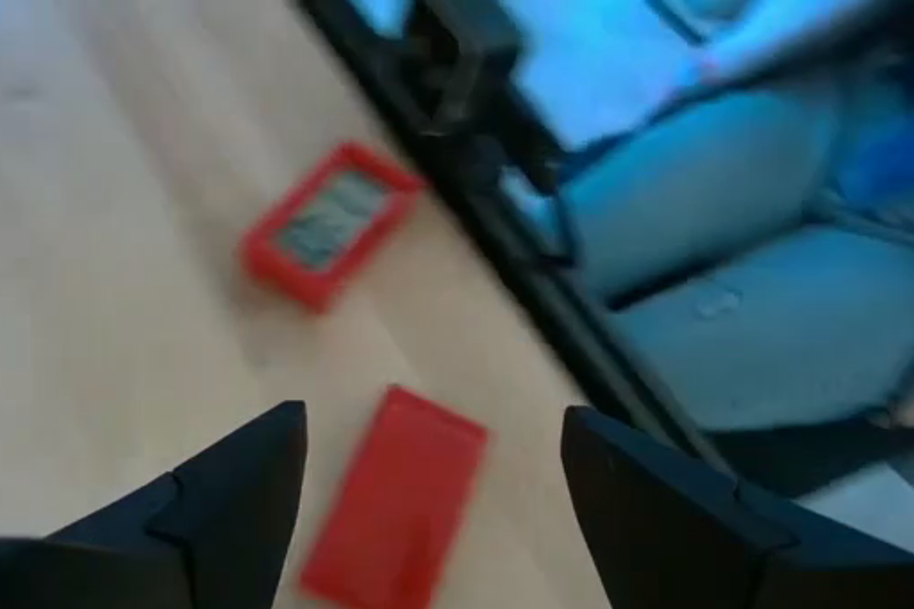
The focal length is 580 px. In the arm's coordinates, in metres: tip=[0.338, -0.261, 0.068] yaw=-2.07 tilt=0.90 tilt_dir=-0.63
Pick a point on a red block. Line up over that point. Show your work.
Red block: pixel (379, 554)
Spot straight below the gripper: (383, 502)
Gap right in the picture ≈ -0.001 m
Gap up in the picture ≈ -0.014 m
Picture right, in the arm's axes = (cos(yaw), sin(yaw)) = (cos(-2.07), sin(-2.07)) = (-0.479, -0.878)
Picture up, in the arm's axes = (-sin(yaw), cos(yaw)) = (0.878, -0.479)
Move = gap right · picture right + gap up · picture up = -0.001 · (-0.479, -0.878) + (-0.014) · (0.878, -0.479) = (-0.012, 0.008) m
New position = tip + move = (0.338, -0.261) + (-0.012, 0.008) = (0.326, -0.253) m
Distance to move = √((-0.012)² + 0.008²) = 0.014 m
Already lined up (within 0.02 m)? 0.014 < 0.02, so yes
